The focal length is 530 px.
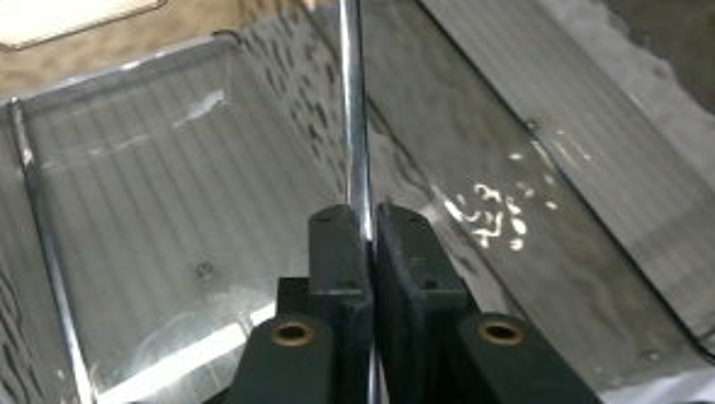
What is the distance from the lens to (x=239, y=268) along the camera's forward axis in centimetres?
23.4

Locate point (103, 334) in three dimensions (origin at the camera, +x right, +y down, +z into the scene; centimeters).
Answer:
(-10.5, 5.5, 21.0)

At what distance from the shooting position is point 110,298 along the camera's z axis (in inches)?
8.55

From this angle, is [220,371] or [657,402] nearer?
[220,371]

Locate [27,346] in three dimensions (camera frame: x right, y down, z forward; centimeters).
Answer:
(-12.9, 5.7, 19.7)

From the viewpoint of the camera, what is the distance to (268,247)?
0.242m

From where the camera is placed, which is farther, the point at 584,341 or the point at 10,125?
the point at 10,125

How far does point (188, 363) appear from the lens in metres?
0.210

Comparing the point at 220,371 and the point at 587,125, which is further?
the point at 587,125

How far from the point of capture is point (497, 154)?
22.2 centimetres

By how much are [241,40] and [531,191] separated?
0.580 ft

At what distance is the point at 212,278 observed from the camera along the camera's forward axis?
9.03 inches

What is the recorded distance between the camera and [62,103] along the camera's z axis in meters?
0.258

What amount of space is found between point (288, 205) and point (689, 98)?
0.228 m

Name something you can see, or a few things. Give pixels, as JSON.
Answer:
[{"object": "stick", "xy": [348, 66]}]

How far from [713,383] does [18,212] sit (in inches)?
13.01

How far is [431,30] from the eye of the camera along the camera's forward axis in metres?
0.228

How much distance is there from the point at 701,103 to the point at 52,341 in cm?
34.1
